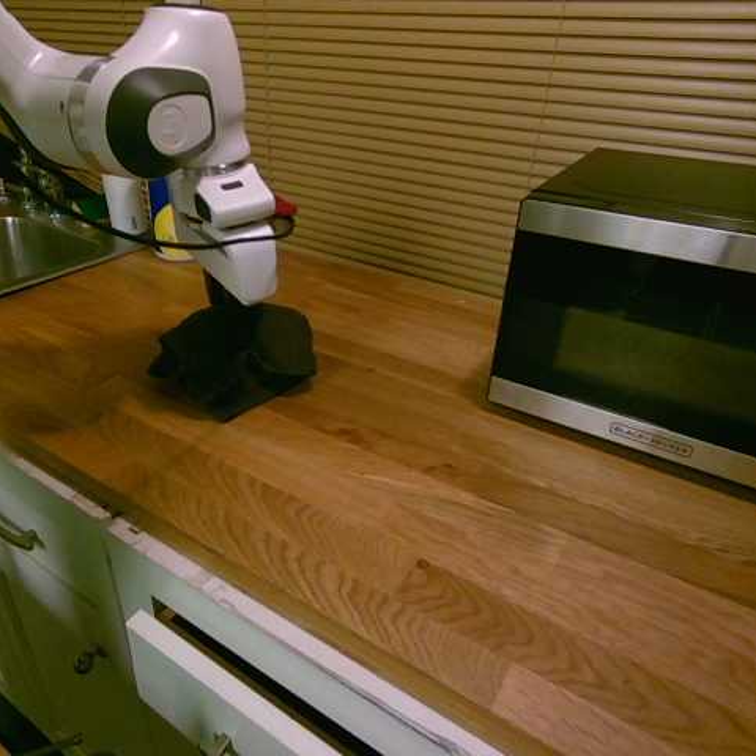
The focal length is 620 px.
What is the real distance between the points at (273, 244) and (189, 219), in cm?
10.2
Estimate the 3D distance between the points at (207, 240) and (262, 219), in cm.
8.4
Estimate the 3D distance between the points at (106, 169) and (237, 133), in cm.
13.3
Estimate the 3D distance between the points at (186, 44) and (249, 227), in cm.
15.9
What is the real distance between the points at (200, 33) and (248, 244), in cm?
17.9
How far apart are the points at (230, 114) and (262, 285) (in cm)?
15.8
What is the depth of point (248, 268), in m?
0.589
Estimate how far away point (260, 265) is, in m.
0.594
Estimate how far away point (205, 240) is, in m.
0.652
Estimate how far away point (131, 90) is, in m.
0.478
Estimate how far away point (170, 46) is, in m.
0.511
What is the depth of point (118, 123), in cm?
48.2
